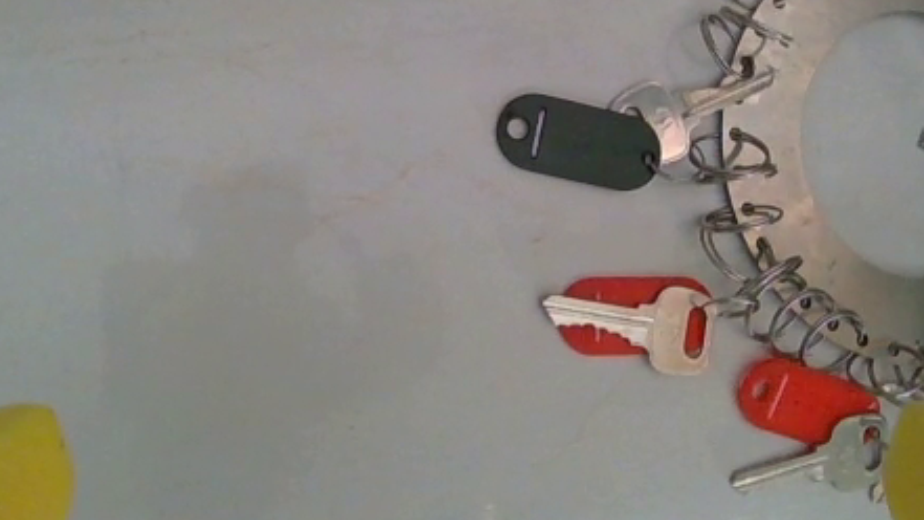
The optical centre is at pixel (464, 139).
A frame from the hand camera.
> Determine the vector, in millimetres, from the camera's origin to the black tag, with components along x right, y up, z backward.
(28, 0, -234)
